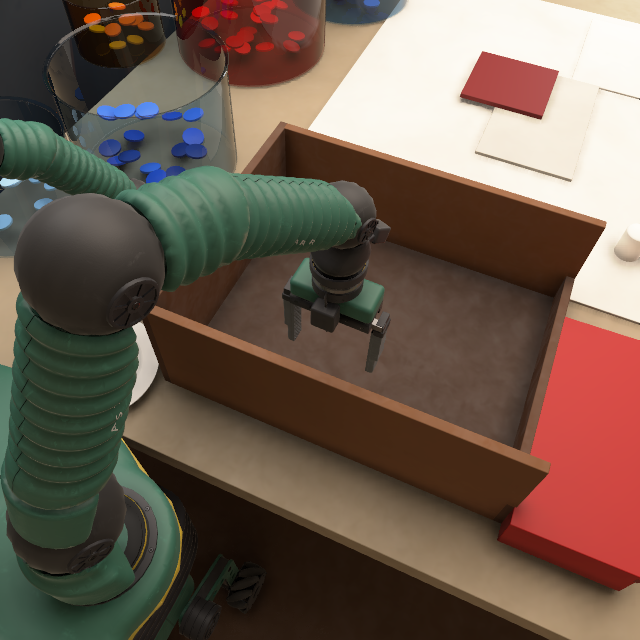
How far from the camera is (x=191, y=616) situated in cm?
135.1

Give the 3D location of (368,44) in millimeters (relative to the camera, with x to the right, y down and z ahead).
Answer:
(149, -845, 1854)

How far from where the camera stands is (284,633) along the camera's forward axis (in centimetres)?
159.1

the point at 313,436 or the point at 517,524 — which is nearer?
the point at 517,524

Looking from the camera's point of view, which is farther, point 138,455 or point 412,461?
point 138,455

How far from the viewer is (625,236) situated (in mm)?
1337

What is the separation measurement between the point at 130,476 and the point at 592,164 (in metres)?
1.376

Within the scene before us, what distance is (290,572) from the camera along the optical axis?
1678mm

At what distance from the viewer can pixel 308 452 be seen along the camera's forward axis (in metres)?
1.098

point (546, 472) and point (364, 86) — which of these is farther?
point (364, 86)

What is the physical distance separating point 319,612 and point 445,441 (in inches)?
38.18

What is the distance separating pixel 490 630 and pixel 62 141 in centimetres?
155.1

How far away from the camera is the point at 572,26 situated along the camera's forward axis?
6.328 ft

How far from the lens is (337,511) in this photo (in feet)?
3.407

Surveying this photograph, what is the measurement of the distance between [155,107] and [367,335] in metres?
0.753

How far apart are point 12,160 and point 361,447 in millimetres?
677

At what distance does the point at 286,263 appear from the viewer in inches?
52.37

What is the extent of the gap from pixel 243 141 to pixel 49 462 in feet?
4.131

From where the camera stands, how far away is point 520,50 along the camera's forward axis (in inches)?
72.56

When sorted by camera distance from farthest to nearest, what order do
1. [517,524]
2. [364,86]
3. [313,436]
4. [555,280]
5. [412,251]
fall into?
[364,86], [412,251], [555,280], [313,436], [517,524]

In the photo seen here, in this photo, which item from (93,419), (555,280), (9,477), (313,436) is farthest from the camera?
(555,280)

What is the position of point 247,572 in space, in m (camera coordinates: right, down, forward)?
(-0.188, 0.655, 1.568)

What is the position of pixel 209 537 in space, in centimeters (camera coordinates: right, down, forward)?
(-31.6, 62.1, 172.5)
